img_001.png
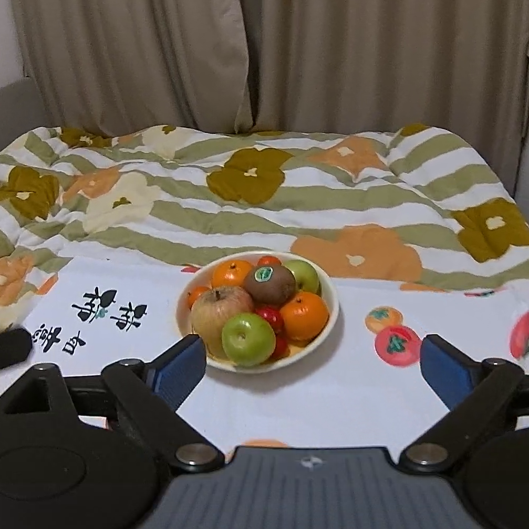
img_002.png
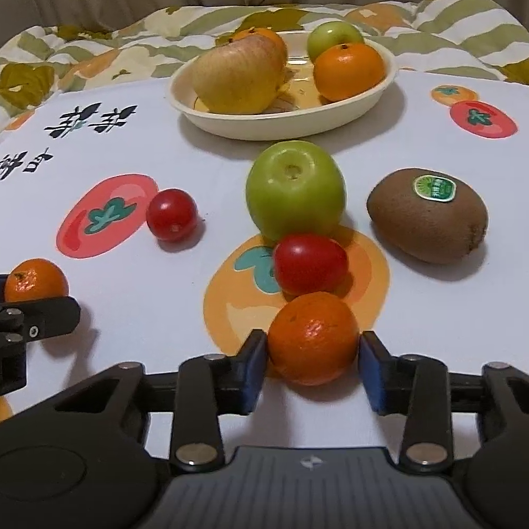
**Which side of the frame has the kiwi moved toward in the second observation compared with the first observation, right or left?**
right

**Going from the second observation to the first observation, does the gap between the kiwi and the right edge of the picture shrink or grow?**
grow

